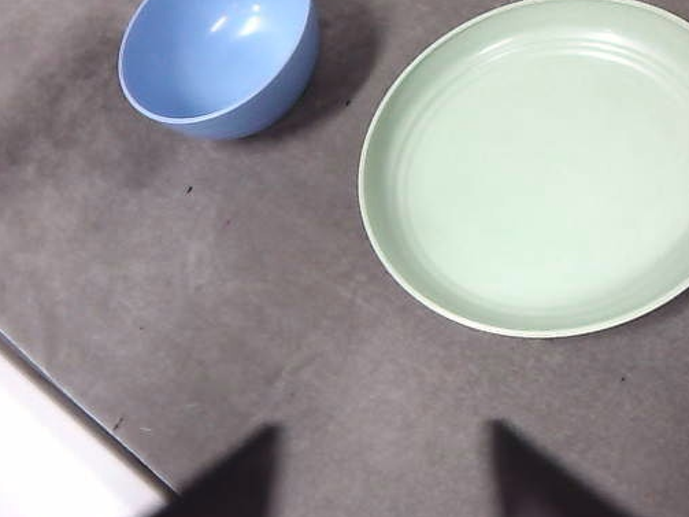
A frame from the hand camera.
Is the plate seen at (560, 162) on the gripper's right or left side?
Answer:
right
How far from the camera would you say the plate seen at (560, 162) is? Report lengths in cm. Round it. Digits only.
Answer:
34
